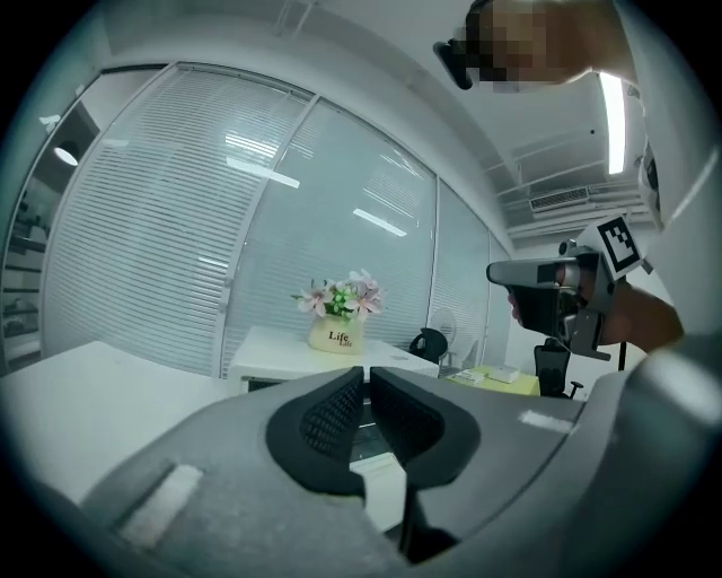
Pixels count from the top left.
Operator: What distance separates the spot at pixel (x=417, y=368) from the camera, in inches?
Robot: 12.9 inches.
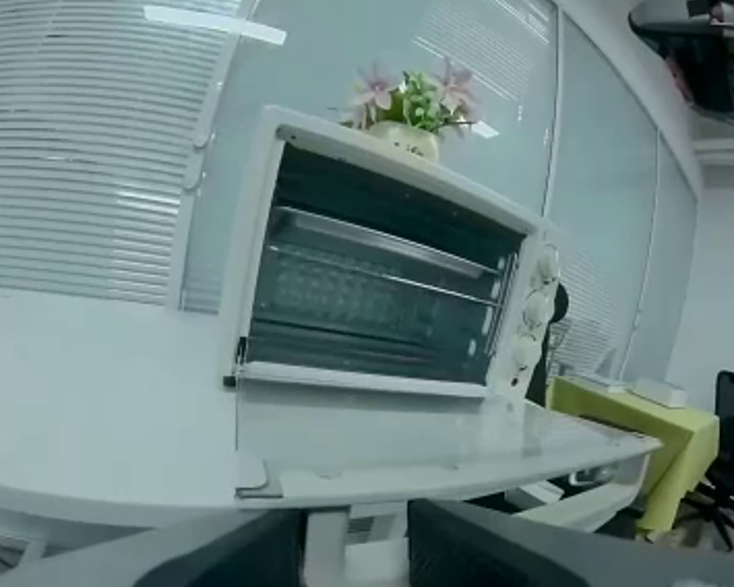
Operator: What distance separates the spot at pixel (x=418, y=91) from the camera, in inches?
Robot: 14.3 inches.
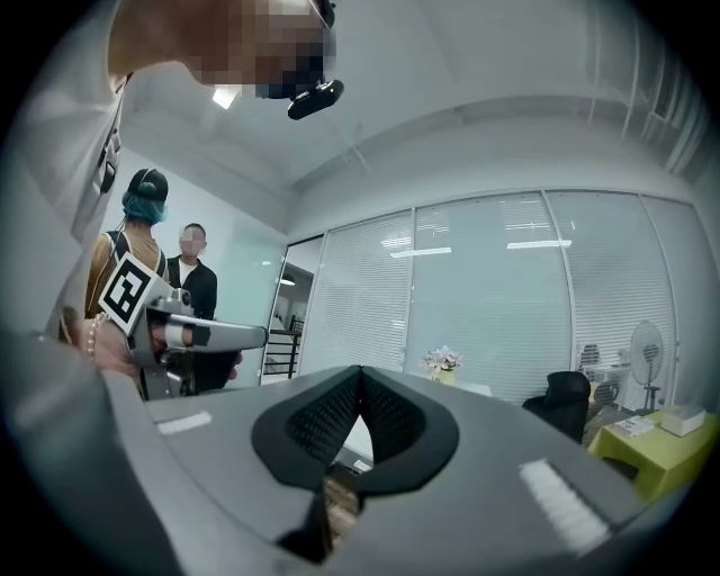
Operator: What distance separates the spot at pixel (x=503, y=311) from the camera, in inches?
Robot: 33.9 inches.
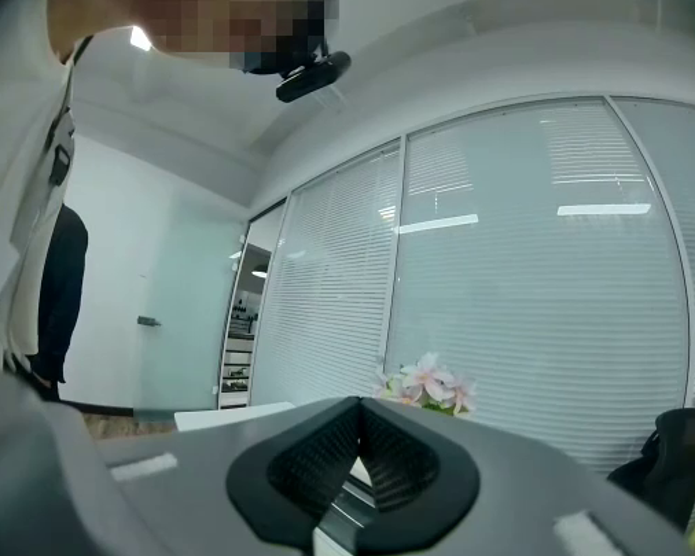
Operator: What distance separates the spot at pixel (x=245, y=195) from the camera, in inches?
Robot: 95.3 inches.
